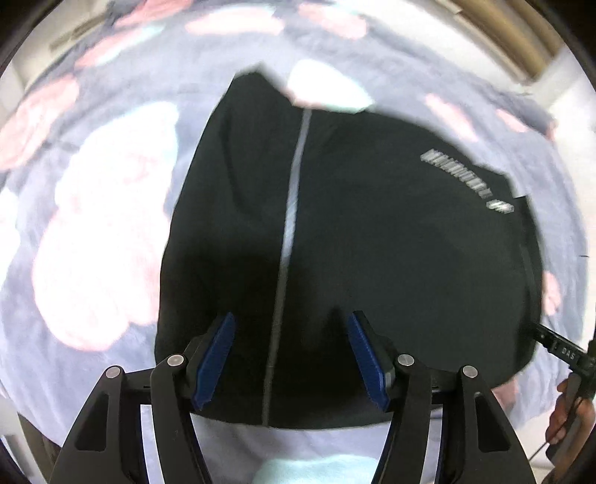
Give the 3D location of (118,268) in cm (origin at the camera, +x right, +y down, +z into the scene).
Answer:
(-16.7, 1.4, 17.3)

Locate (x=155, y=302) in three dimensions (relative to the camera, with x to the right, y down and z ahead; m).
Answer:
(-0.121, 0.044, 0.173)

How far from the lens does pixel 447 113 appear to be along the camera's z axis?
0.380 meters

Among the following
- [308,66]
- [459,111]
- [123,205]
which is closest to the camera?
[123,205]

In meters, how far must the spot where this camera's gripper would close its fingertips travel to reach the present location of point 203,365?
0.065

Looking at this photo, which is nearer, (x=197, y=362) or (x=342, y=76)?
(x=197, y=362)

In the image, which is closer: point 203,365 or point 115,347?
point 203,365

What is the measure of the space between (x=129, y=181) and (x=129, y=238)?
0.068 meters

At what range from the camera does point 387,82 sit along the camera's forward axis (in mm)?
350

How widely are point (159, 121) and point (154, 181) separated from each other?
94 mm

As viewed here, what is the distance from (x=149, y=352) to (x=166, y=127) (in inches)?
9.83

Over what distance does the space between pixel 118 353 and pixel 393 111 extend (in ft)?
1.663

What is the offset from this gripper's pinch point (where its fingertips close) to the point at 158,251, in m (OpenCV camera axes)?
(-0.124, -0.036, 0.055)

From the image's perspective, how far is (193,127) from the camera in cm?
22.8

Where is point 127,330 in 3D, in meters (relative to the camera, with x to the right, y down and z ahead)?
(-0.152, 0.071, 0.161)

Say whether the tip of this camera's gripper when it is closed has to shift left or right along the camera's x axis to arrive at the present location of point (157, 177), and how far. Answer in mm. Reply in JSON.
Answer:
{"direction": "left", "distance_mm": 145}

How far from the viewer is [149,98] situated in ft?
0.738

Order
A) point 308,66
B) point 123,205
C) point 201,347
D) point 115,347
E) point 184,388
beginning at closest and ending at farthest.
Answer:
point 184,388, point 201,347, point 115,347, point 123,205, point 308,66

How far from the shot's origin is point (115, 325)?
0.522 feet

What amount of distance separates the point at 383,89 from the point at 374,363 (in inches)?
18.21

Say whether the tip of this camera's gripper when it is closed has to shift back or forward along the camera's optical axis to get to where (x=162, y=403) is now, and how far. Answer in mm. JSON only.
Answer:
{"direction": "back", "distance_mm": 78}

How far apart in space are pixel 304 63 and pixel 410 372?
1.478 feet

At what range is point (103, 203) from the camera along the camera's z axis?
7.16 inches

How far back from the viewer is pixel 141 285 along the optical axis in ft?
0.573

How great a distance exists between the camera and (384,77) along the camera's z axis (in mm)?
355

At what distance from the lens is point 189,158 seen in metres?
0.218
